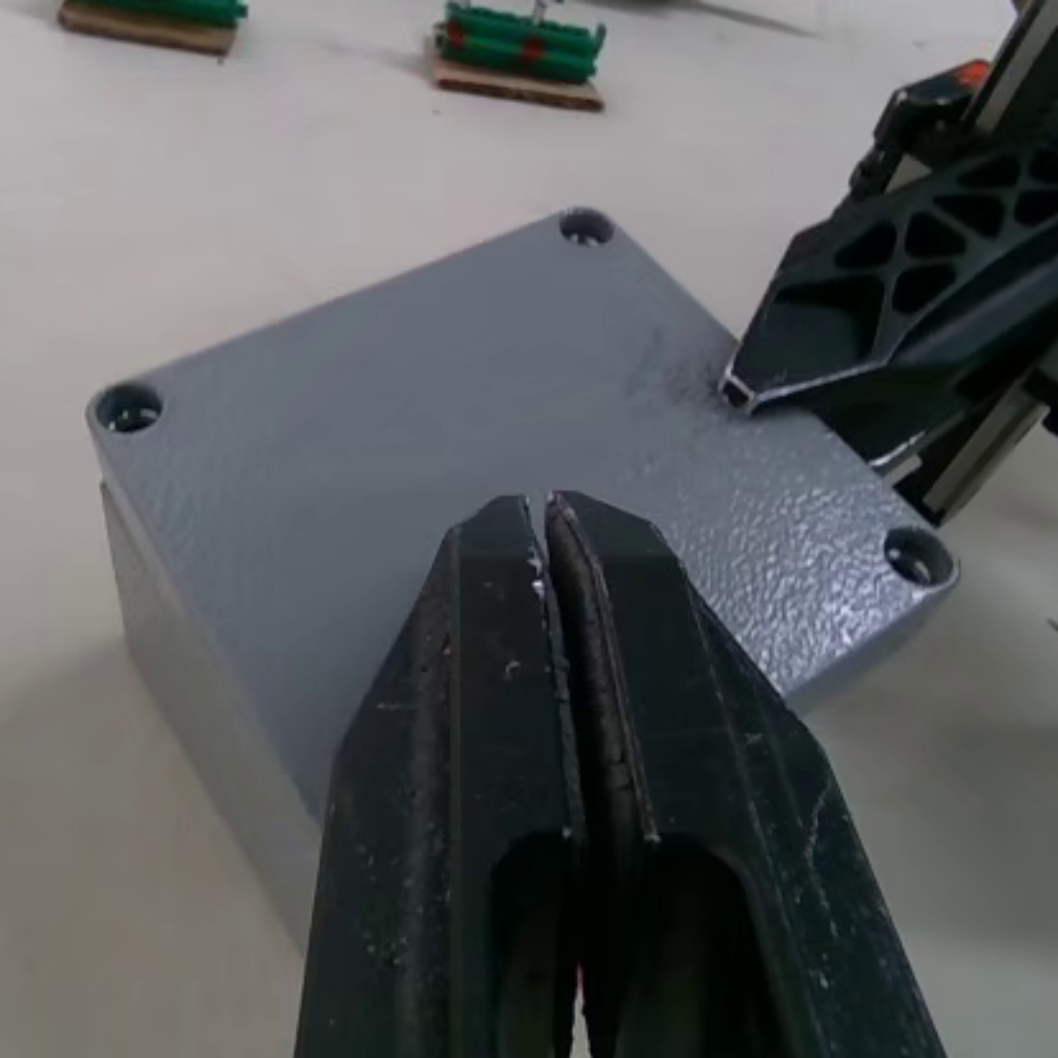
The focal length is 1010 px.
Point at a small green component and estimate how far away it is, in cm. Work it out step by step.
Pixel: (497, 39)
Opposite edges: (435, 30), (596, 55)
Size in the image = √((596 − 435)² + (55 − 30)²) = 163 px
Actual size ≈ 4.7 cm
Distance = focal length × actual size / size in the image = 1010 × 4.7 / 163 = 29.1 cm
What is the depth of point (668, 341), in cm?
13.0
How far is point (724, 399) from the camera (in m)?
0.13
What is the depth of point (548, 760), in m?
0.06
